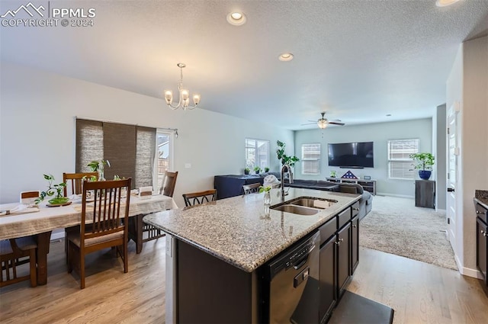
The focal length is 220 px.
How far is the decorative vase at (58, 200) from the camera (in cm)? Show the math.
Opposite edges: (48, 201), (69, 200)
Actual span: about 24.9 cm
Span in pixels = sqrt((69 - 48)^2 + (201 - 200)^2) = 21 px
Distance = focal length * actual span / span in pixels = 220 * 24.9 / 21 = 260.9 cm
